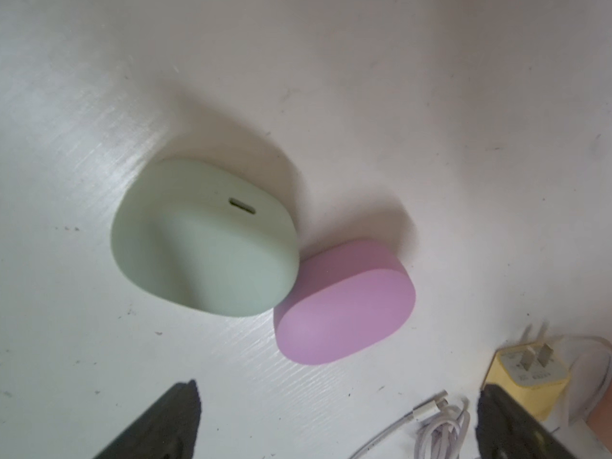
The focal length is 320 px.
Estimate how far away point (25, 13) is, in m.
0.081
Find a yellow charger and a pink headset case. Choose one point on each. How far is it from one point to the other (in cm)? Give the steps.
Yellow charger: at (528, 372), depth ~ 20.0 cm
Pink headset case: at (350, 302), depth ~ 12.5 cm
Difference in the image plane ~ 12.9 cm
Depth difference = 20.0 - 12.5 = 7.5 cm
Straight-line distance = sqrt(difference in the image plane**2 + depth difference**2) = sqrt(12.9**2 + 7.5**2) = 14.9 cm
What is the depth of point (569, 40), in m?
0.118
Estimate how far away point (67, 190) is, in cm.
10.3
